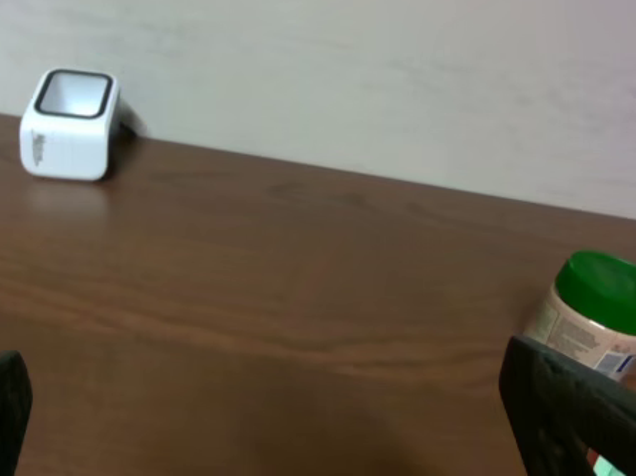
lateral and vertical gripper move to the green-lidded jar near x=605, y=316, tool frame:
228mm right, then 115mm down
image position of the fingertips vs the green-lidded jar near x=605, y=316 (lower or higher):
lower
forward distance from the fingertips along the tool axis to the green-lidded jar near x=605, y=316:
178mm
